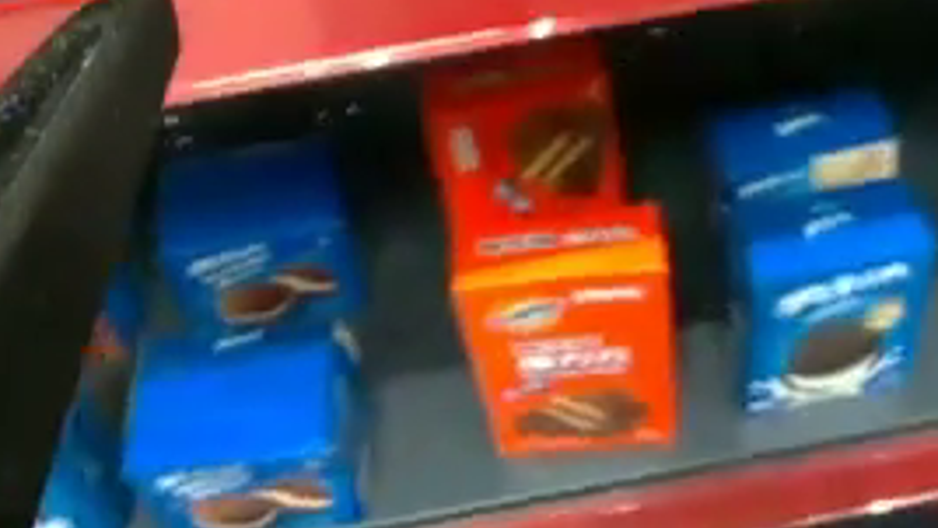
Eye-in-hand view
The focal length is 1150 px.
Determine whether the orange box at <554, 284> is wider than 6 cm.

Yes.

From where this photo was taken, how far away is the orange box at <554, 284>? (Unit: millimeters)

Roughly 631 mm.

